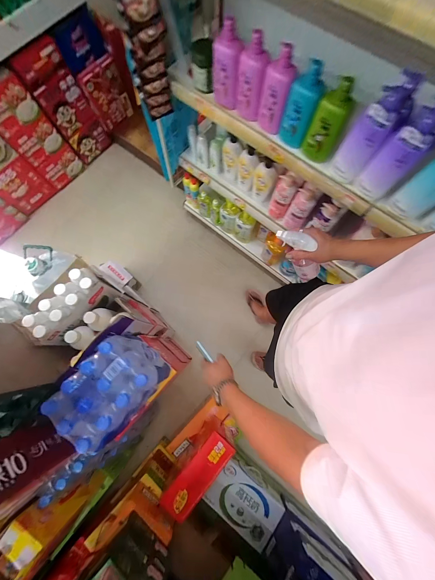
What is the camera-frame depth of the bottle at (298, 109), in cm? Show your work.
Edges: (320, 60), (284, 143)
Real span parallel to the image plane ≈ 25.7 cm
Span in pixels = √((320 - 284)² + (143 - 60)²) = 90 px
Focal length ≈ 220 px
Depth = focal length · real span / span in pixels = 220 · 25.7 / 90 = 62.8 cm
